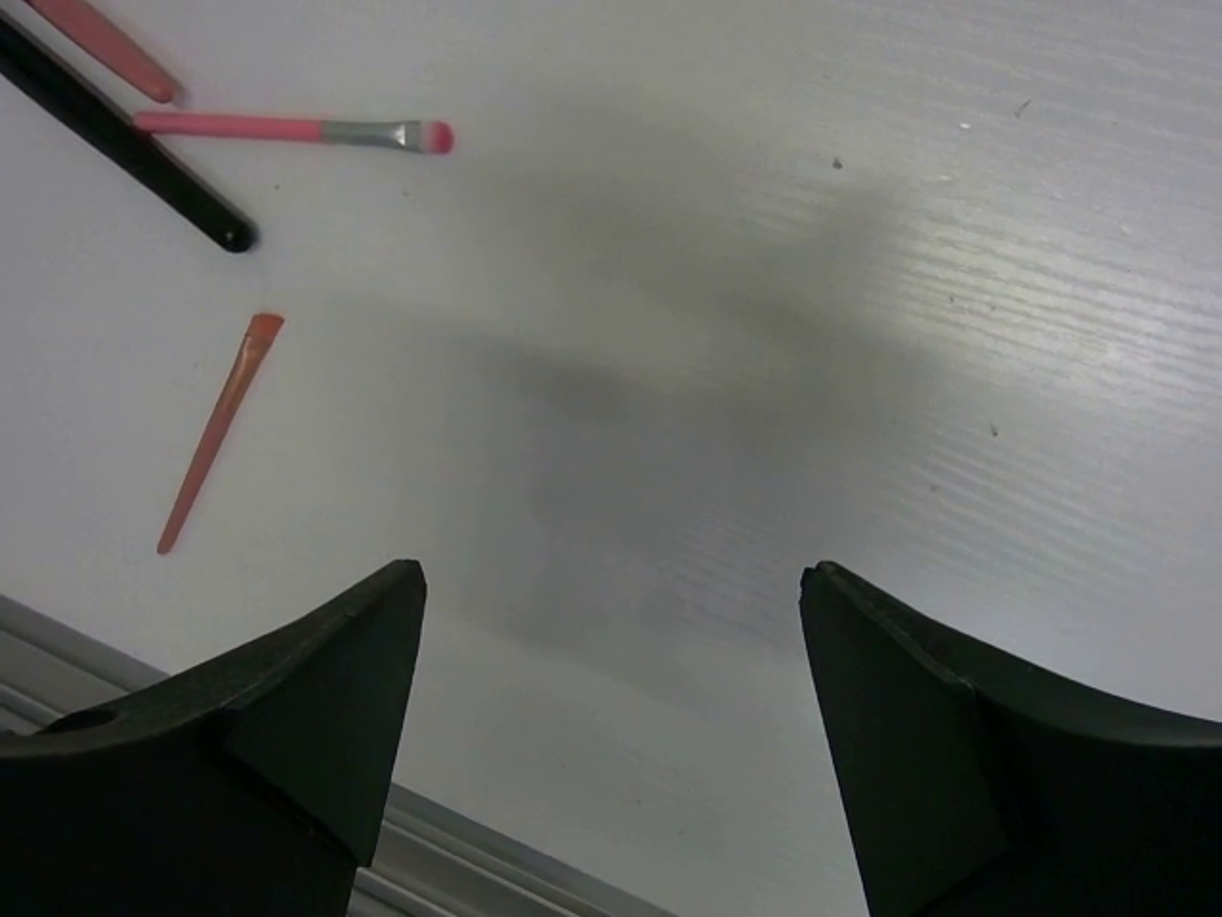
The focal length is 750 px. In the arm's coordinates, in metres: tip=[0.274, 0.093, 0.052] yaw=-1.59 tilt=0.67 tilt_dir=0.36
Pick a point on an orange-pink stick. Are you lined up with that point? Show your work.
Orange-pink stick: pixel (264, 325)
Where the gripper would land if lowered vertically: (682, 488)
Offset right in the picture ≈ -0.134 m
Offset up in the picture ≈ 0.044 m
Picture right, in the arm's axes = (cos(yaw), sin(yaw)) = (cos(-1.59), sin(-1.59)) = (-0.019, -1.000)
Picture up, in the arm's axes = (-sin(yaw), cos(yaw)) = (1.000, -0.019)
Move = offset right * picture right + offset up * picture up = -0.134 * (-0.019, -1.000) + 0.044 * (1.000, -0.019) = (0.047, 0.133) m
Target = tip + move = (0.274, 0.093) + (0.047, 0.133) = (0.321, 0.226) m
Distance to move = sqrt(0.047^2 + 0.133^2) = 0.141 m
Lined up (within 0.02 m)? 0.141 >= 0.02, so no
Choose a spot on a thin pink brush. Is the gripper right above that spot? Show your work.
Thin pink brush: pixel (401, 134)
Where the gripper would land if lowered vertically: (682, 488)
Offset right in the picture ≈ -0.080 m
Offset up in the picture ≈ 0.096 m
Picture right, in the arm's axes = (cos(yaw), sin(yaw)) = (cos(-1.59), sin(-1.59)) = (-0.019, -1.000)
Picture up, in the arm's axes = (-sin(yaw), cos(yaw)) = (1.000, -0.019)
Move = offset right * picture right + offset up * picture up = -0.080 * (-0.019, -1.000) + 0.096 * (1.000, -0.019) = (0.098, 0.078) m
Target = tip + move = (0.274, 0.093) + (0.098, 0.078) = (0.372, 0.171) m
Distance to move = sqrt(0.098^2 + 0.078^2) = 0.125 m
Lined up (within 0.02 m)? 0.125 >= 0.02, so no
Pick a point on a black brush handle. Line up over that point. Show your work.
Black brush handle: pixel (79, 106)
Where the gripper would land if lowered vertically: (682, 488)
Offset right in the picture ≈ -0.182 m
Offset up in the picture ≈ 0.110 m
Picture right, in the arm's axes = (cos(yaw), sin(yaw)) = (cos(-1.59), sin(-1.59)) = (-0.019, -1.000)
Picture up, in the arm's axes = (-sin(yaw), cos(yaw)) = (1.000, -0.019)
Move = offset right * picture right + offset up * picture up = -0.182 * (-0.019, -1.000) + 0.110 * (1.000, -0.019) = (0.113, 0.180) m
Target = tip + move = (0.274, 0.093) + (0.113, 0.180) = (0.387, 0.273) m
Distance to move = sqrt(0.113^2 + 0.180^2) = 0.213 m
Lined up before the move (within 0.02 m)? 0.213 >= 0.02, so no
